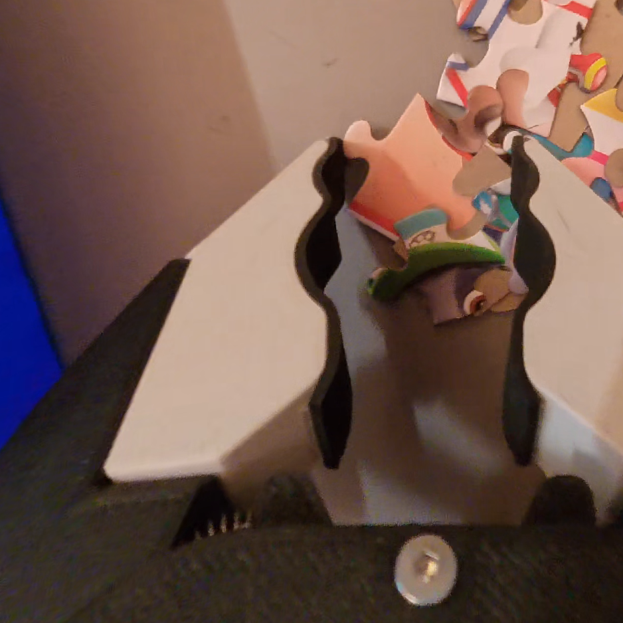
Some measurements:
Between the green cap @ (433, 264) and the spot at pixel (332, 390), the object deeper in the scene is the green cap @ (433, 264).
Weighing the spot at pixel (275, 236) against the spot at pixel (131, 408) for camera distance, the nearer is the spot at pixel (131, 408).
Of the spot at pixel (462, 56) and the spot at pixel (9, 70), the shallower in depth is the spot at pixel (462, 56).
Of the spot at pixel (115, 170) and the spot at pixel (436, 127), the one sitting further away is the spot at pixel (115, 170).
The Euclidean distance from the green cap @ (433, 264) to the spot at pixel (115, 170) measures 3.7 inches.
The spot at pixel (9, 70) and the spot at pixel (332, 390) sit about 5.5 inches from each other.
